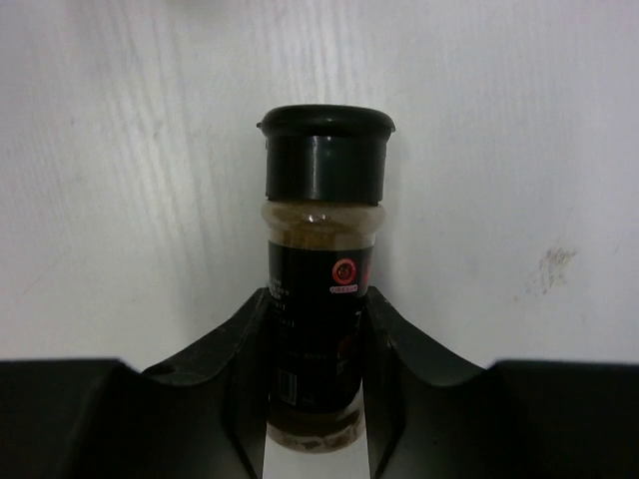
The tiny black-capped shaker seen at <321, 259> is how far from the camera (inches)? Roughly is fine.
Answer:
The depth is 4 inches.
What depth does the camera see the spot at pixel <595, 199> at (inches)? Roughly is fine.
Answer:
Roughly 6 inches.
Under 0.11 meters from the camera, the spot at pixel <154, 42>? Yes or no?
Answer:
No
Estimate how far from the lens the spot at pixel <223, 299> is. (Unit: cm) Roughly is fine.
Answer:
15 centimeters, roughly.
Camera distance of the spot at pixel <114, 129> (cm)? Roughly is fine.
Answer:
Its depth is about 14 centimeters.
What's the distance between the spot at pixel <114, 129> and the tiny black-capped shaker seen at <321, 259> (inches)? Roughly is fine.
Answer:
Estimated: 4 inches.
